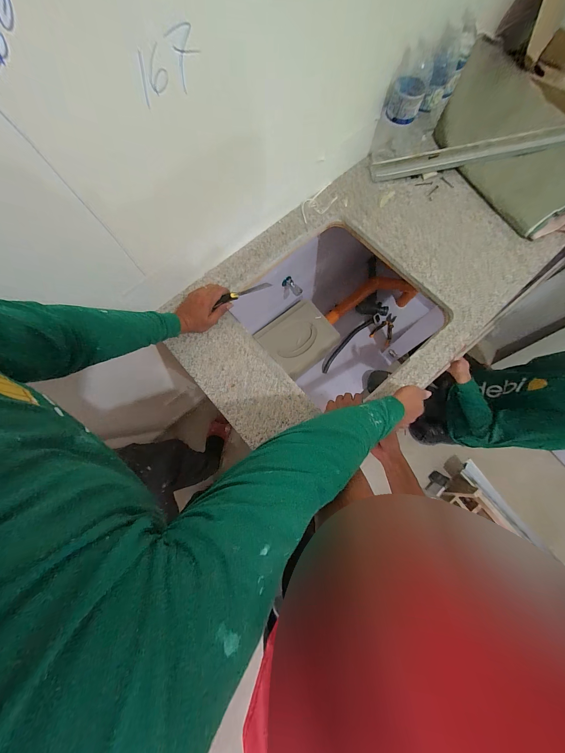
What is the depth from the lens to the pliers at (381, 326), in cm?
143.5
